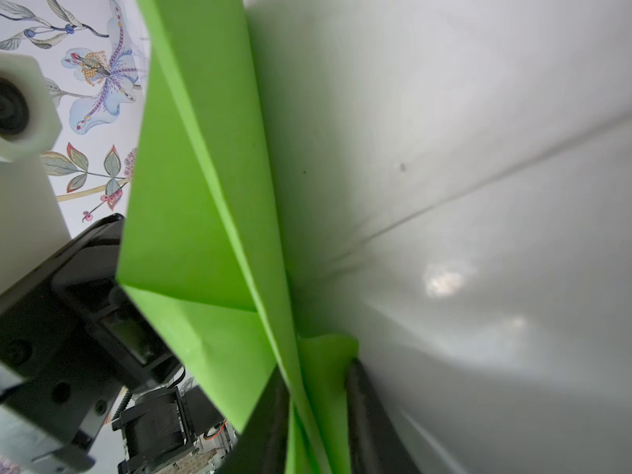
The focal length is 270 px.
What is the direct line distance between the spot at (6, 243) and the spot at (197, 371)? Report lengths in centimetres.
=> ~9.0 cm
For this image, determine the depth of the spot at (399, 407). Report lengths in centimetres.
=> ~8.2 cm
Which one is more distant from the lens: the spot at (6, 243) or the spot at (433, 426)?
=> the spot at (6, 243)
